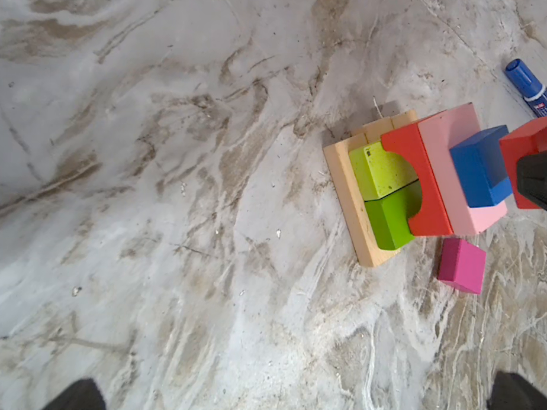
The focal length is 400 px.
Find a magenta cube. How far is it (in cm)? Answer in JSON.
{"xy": [462, 259], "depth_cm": 28.3}
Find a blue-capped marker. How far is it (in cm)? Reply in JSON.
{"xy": [537, 94], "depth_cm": 35.6}
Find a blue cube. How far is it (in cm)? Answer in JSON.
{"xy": [478, 158], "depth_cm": 19.0}
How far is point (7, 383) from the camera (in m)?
0.16
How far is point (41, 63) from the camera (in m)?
0.18
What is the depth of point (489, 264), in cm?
32.0
